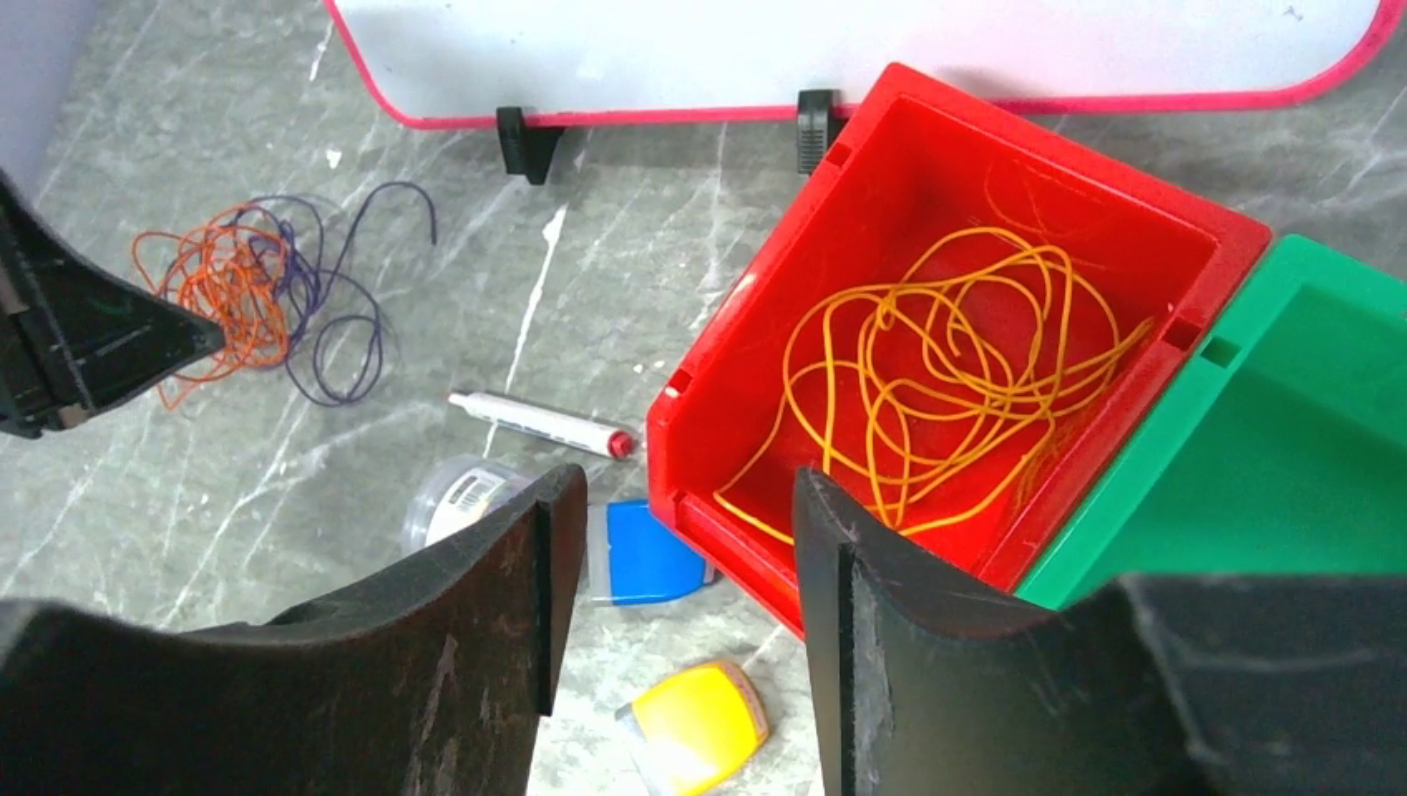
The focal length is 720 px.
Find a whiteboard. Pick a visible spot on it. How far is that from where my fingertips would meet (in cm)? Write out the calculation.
Where the fingertips would meet: at (688, 485), depth ≈ 14.9 cm
Whiteboard: at (598, 62), depth ≈ 31.2 cm
Forward = object depth − fingertip depth = 31.2 − 14.9 = 16.3 cm
Right of the fingertips ≈ -4.6 cm
Down from the fingertips ≈ -16.3 cm
Total distance = √(forward² + right² + down²) = √(16.3² + (-4.6)² + (-16.3)²) = 23.5 cm
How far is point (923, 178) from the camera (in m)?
0.267
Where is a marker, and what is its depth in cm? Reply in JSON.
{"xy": [598, 438], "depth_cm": 32.7}
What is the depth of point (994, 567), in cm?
19.5
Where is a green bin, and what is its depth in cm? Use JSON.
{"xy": [1253, 485], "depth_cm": 23.9}
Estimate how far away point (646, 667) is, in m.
0.312
